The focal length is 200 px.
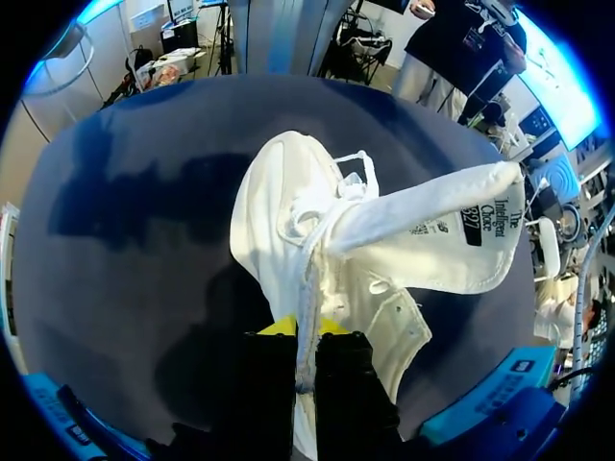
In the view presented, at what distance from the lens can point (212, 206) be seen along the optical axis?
212 millimetres

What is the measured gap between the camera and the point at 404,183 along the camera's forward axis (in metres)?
0.272

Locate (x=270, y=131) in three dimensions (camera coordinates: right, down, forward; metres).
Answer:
(-0.049, -0.147, 0.257)

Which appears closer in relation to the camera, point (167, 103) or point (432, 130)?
point (167, 103)

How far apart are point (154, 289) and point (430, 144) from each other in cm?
50.4

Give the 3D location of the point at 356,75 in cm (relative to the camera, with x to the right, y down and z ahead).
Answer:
(55.1, -171.6, 162.7)

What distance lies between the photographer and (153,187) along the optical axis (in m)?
0.204

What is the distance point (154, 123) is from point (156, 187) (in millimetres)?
144

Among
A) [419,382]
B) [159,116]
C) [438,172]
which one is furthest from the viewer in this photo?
[438,172]

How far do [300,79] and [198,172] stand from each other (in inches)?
10.76

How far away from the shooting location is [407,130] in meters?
0.319

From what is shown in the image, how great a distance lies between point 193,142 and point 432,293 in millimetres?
391

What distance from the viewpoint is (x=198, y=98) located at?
0.259 m

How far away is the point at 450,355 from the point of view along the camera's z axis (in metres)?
0.207

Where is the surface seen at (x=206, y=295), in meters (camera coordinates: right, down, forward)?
(-0.102, 0.061, 0.184)

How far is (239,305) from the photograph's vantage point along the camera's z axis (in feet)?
0.616

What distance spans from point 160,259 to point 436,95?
1122mm

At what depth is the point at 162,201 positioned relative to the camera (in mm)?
202

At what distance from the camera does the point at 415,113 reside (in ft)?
1.149

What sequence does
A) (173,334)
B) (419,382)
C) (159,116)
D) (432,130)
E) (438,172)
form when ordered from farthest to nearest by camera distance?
(432,130)
(438,172)
(159,116)
(419,382)
(173,334)

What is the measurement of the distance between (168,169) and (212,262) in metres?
0.145

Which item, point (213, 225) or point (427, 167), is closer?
point (213, 225)

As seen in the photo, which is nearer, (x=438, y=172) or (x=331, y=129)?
(x=331, y=129)
